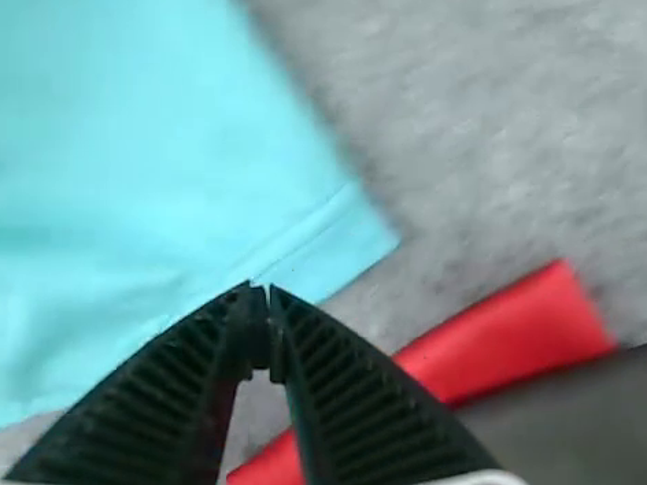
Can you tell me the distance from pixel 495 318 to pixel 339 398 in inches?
5.08

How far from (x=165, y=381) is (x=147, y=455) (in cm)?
1.5

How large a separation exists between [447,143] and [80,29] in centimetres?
11.3

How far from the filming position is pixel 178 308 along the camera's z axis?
21.0cm

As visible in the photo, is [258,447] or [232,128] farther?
[258,447]

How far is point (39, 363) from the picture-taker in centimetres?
21.4

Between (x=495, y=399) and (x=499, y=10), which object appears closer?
(x=499, y=10)

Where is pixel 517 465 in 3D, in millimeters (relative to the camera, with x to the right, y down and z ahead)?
(65, 74, 214)

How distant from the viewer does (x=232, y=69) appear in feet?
0.596

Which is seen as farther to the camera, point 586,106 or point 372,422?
point 586,106

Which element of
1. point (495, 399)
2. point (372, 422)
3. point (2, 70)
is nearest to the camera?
point (372, 422)

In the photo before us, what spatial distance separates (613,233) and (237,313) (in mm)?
142

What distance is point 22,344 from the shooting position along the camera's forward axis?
8.31 inches

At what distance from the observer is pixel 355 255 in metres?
0.208

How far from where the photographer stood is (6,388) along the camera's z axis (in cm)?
21.8

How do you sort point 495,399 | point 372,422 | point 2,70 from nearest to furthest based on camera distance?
point 372,422 < point 2,70 < point 495,399

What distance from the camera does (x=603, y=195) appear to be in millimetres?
202

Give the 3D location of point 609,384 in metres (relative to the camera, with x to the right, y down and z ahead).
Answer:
(0.094, 0.046, 0.210)

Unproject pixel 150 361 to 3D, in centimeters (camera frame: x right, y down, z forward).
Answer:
(-2.9, 2.0, 10.5)

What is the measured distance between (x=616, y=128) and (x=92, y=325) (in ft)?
0.590

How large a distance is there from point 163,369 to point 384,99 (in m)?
0.114

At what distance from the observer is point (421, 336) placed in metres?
0.222

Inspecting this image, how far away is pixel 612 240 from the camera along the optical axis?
20.9 centimetres
